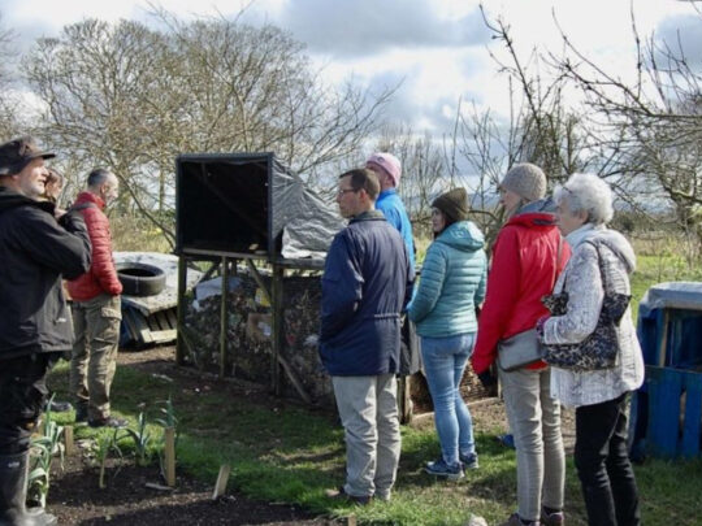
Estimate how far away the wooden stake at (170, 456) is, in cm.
461.7
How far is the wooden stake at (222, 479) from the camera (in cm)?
439.1
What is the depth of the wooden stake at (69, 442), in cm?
509.0
